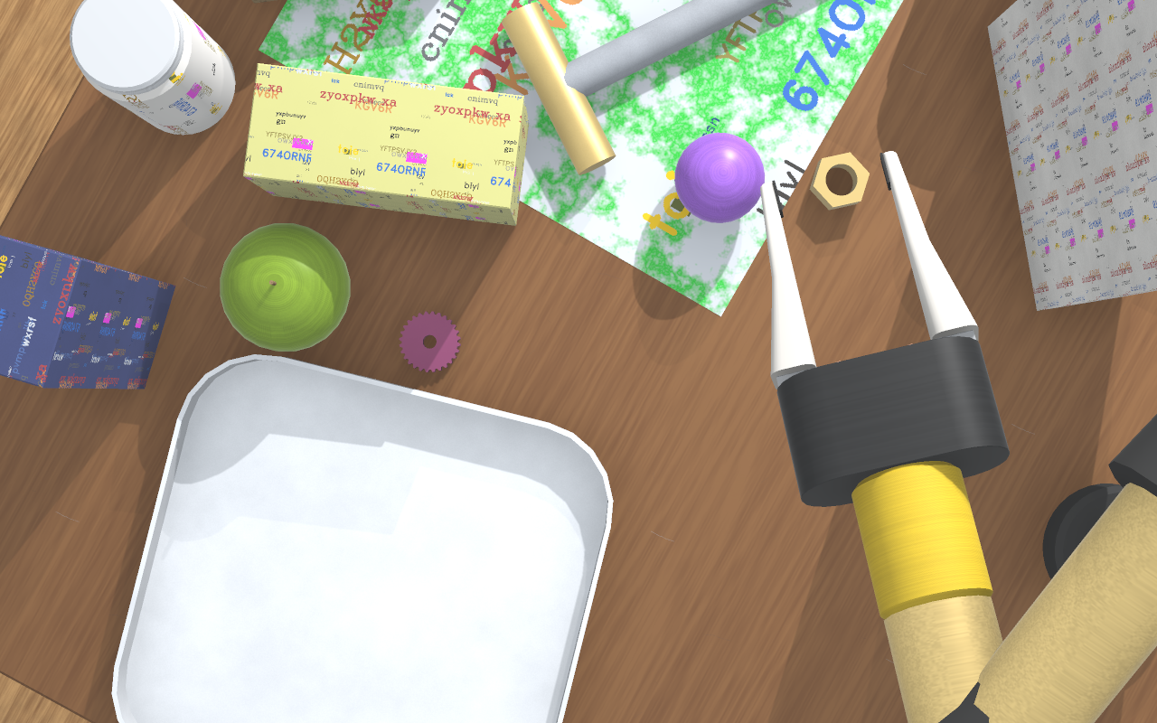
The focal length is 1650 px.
The nut at (852, 169) sits deeper in the scene than the box at (76, 320), by 168 millimetres.
Comparing the jar at (153, 62) with the spot at pixel (72, 718), the object at greater depth is the spot at pixel (72, 718).
The distance from the camera to the spot at pixel (729, 447) is 1064 millimetres.
The estimated depth of the spot at pixel (989, 347) from the camera is 1065 millimetres.
The camera sees the spot at pixel (238, 465) at a depth of 1061 millimetres.
